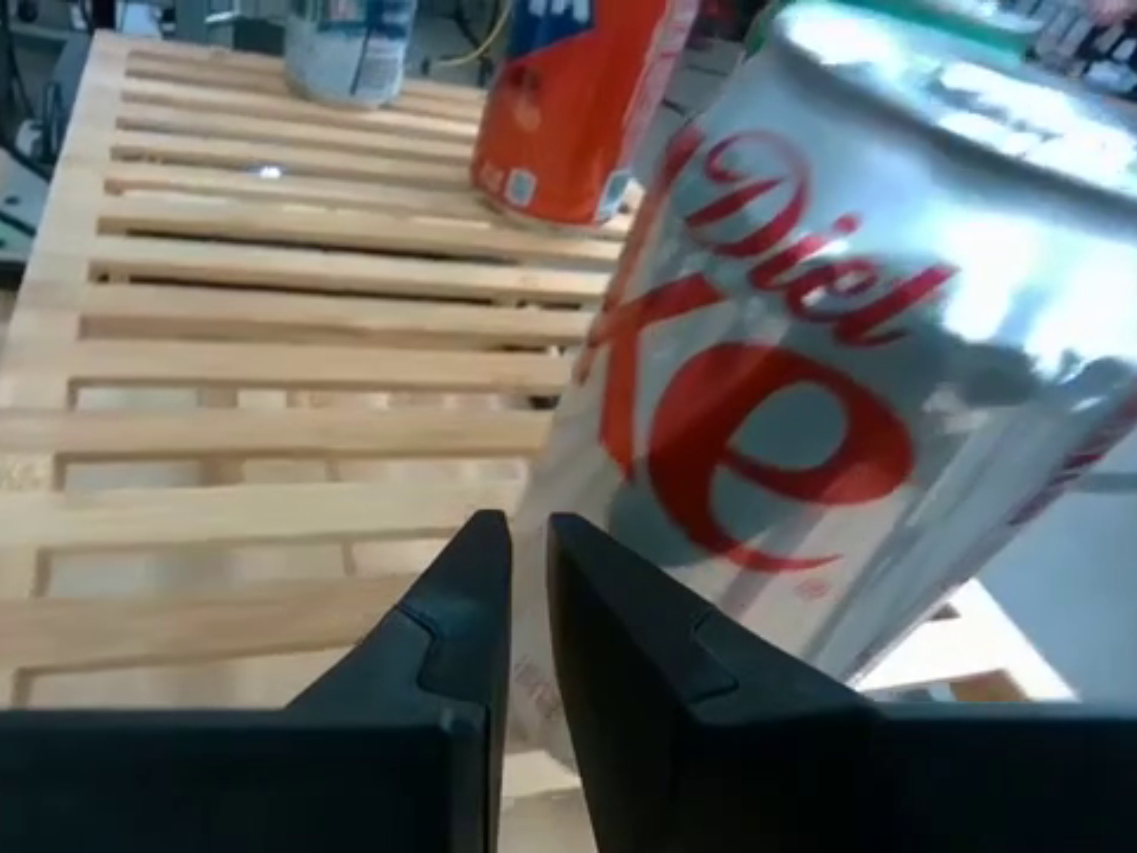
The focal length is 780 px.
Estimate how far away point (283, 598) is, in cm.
15.8
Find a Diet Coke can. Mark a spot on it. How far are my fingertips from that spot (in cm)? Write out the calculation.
Where the fingertips would meet: at (549, 552), depth ≈ 10.9 cm
Diet Coke can: at (910, 299), depth ≈ 8.0 cm
Ahead = object depth - fingertip depth = 8.0 - 10.9 = -2.9 cm
Right of the fingertips ≈ 3.5 cm
Down from the fingertips ≈ -3.1 cm
Distance = sqrt(ahead^2 + right^2 + down^2) = sqrt((-2.9)^2 + 3.5^2 + (-3.1)^2) = 5.5 cm
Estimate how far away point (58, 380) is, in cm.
18.9
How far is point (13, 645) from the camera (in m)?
0.138
